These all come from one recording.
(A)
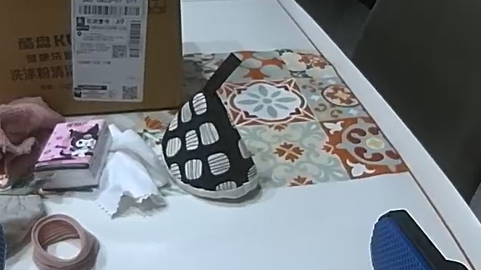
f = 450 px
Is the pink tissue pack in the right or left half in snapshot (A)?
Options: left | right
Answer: left
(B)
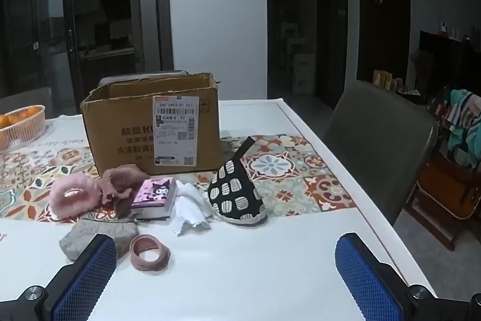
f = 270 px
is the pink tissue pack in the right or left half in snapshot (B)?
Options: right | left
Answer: left
